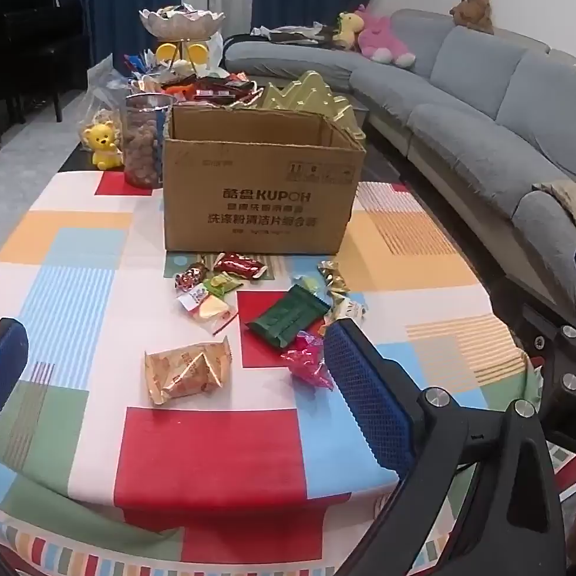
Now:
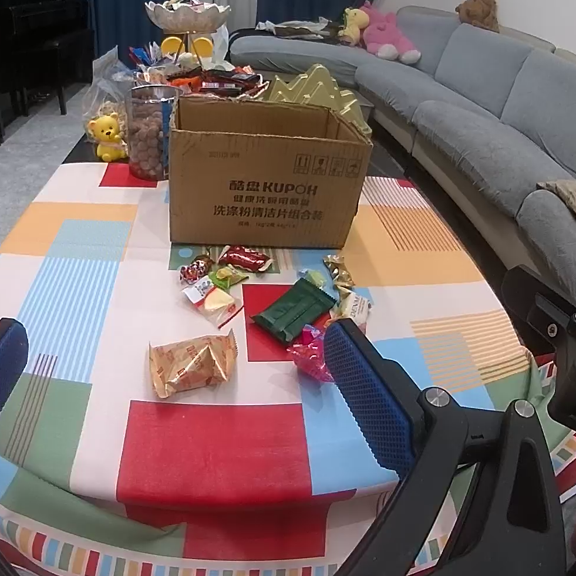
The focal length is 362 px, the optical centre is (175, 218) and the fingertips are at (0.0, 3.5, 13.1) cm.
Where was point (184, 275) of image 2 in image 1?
[179, 283]
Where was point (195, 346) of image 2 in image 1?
[189, 353]
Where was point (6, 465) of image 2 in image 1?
[4, 471]
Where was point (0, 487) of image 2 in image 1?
out of view
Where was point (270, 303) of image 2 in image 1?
[264, 310]
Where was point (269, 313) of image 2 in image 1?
[263, 319]
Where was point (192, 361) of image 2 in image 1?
[187, 368]
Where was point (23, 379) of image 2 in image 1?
[20, 385]
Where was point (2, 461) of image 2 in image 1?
[1, 466]
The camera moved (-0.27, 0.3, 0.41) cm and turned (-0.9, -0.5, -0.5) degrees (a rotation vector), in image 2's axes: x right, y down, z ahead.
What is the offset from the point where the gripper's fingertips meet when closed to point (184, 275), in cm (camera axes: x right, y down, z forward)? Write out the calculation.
Same point in image 1: (179, 283)
Lens distortion: small
With the camera's turn undone = (179, 283) rotated by (0.9, 0.5, 0.5) degrees = (182, 277)
Disparity in x = 182 - 184 = -2 px, too small to triangulate
Depth by eye ≈ 39.5 cm
Right of the camera = (x - centre x) · depth / focal length = (184 - 175) · 39.5 / 362 = 1.0 cm
Down from the camera = (y - centre y) · depth / focal length = (275 - 218) · 39.5 / 362 = 6.2 cm
From the fingertips = (right, down, depth) - fingertips = (1.0, 6.2, 39.5) - (0.0, 3.5, 13.1) = (1.0, 2.7, 26.4) cm
Between the fingers? no
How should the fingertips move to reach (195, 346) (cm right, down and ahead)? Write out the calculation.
Same point in image 1: (189, 353)
Lens distortion: small
With the camera's turn undone = (189, 353) rotated by (0.9, 0.5, 0.5) degrees = (191, 347)
Disparity in x = 191 - 195 = -4 px, too small to triangulate
Depth by eye ≈ 29.2 cm
Right of the camera ≈ 1.6 cm
Down from the camera ≈ 10.8 cm
From the fingertips = (right, down, depth) - fingertips = (1.6, 10.8, 29.2) - (0.0, 3.5, 13.1) = (1.6, 7.3, 16.1) cm
Between the fingers? no
